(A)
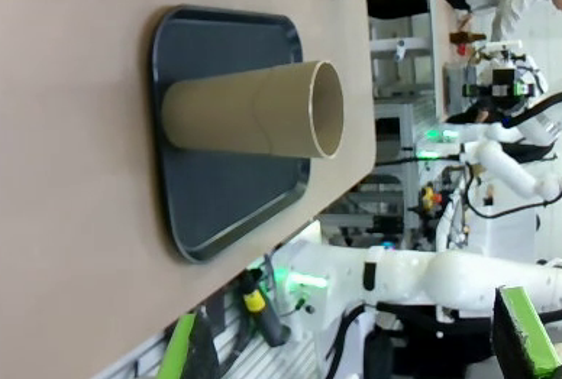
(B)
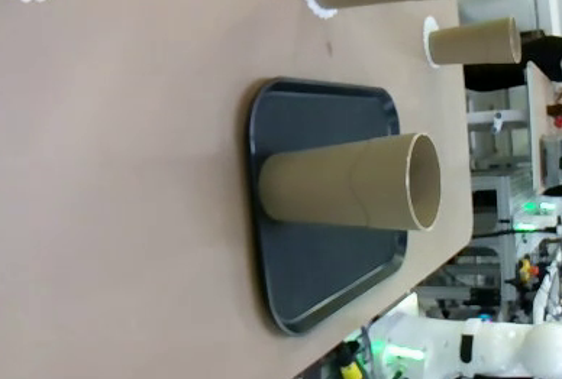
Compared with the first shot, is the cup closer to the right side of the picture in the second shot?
yes
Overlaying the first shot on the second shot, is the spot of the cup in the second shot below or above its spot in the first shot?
below
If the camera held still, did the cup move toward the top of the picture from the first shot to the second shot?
no
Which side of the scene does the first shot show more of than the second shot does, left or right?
right
